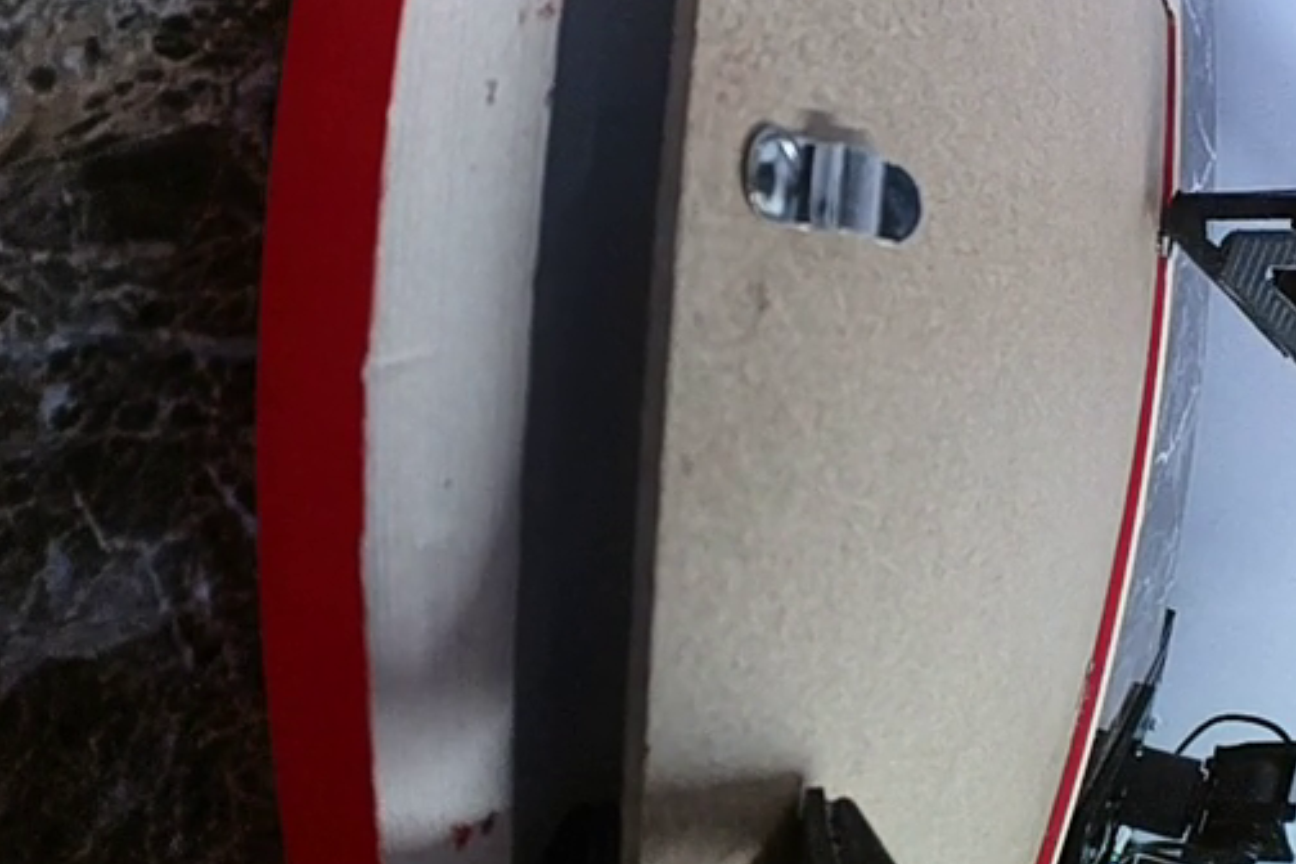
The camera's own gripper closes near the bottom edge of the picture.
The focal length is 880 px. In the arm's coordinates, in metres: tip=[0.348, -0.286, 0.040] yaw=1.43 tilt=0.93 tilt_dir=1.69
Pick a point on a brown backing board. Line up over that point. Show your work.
Brown backing board: at (896, 430)
Where the gripper would land: (714, 837)
Error right in the image ≈ 0.042 m
Error up in the image ≈ 0.039 m
Image right, in the arm's axes = (cos(yaw), sin(yaw)) = (cos(1.43), sin(1.43)) = (0.140, 0.990)
Image up, in the arm's axes = (-sin(yaw), cos(yaw)) = (-0.990, 0.140)
Move = error right · image right + error up · image up = 0.042 · (0.140, 0.990) + 0.039 · (-0.990, 0.140) = (-0.033, 0.047) m
New position = tip + move = (0.348, -0.286) + (-0.033, 0.047) = (0.315, -0.239) m
Length of the move = √((-0.033)² + 0.047²) = 0.057 m
Already lined up (within 0.02 m)? 0.057 ≥ 0.02, so no
